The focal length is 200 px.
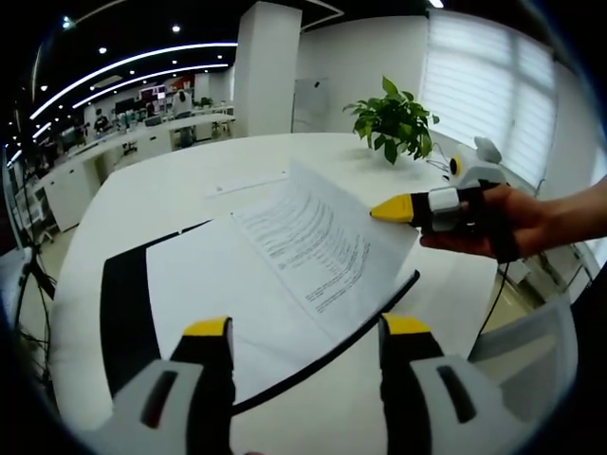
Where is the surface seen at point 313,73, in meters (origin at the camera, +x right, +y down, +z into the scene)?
(0.130, -2.649, 2.693)

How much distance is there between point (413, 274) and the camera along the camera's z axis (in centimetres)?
28.9

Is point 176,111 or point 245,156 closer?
point 245,156

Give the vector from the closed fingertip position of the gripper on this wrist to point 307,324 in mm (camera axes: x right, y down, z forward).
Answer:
(-1, 54, 97)

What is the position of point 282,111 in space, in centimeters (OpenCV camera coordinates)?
(-35.6, -174.5, 263.2)

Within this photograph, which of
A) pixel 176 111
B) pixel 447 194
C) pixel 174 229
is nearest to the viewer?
pixel 447 194

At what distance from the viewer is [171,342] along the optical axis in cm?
16.8

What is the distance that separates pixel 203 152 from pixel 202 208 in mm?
508

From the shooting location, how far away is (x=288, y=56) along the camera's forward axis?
80.97 inches

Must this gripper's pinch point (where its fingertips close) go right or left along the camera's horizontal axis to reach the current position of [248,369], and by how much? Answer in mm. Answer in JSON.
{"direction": "left", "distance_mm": 63}

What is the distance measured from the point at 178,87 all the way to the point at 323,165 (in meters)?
7.874

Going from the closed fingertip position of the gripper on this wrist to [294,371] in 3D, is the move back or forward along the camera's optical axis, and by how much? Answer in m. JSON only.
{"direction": "forward", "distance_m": 0.051}

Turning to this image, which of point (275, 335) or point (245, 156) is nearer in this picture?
point (275, 335)

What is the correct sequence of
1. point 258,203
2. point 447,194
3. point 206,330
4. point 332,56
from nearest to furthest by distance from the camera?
point 206,330 < point 447,194 < point 258,203 < point 332,56

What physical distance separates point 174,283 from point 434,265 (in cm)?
43.8

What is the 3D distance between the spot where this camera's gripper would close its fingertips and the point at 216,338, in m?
0.060

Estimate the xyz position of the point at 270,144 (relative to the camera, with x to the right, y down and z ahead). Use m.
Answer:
(-0.164, -0.387, 0.868)

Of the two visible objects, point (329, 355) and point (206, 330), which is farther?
point (329, 355)

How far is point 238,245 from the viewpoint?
1.014ft

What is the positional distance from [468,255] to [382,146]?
1.822 ft

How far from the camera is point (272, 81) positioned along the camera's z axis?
7.293 ft

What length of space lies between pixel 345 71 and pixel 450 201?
10.337 feet

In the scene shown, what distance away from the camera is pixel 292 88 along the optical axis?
8.116 ft

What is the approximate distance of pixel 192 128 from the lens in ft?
12.249

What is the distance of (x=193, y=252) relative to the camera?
28.8cm

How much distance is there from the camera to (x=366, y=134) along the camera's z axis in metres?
0.713

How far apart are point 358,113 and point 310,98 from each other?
2.719 metres
